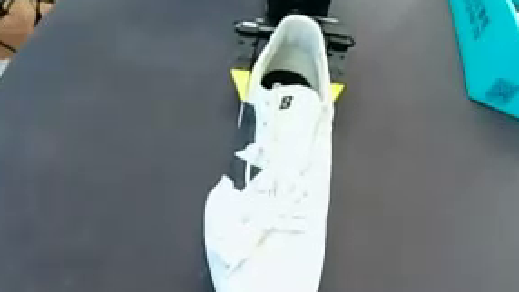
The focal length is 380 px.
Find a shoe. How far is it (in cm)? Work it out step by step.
Pixel: (267, 205)
Opposite edges: (229, 171), (329, 180)
Size in the image = sqrt((329 - 229)^2 + (180 - 171)^2) = 100 px
Actual size: about 8.4 cm
Distance from the camera = focal length * actual size / size in the image = 380 * 8.4 / 100 = 31.9 cm
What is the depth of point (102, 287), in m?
0.328
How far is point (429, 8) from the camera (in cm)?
56.5
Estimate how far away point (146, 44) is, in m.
0.454
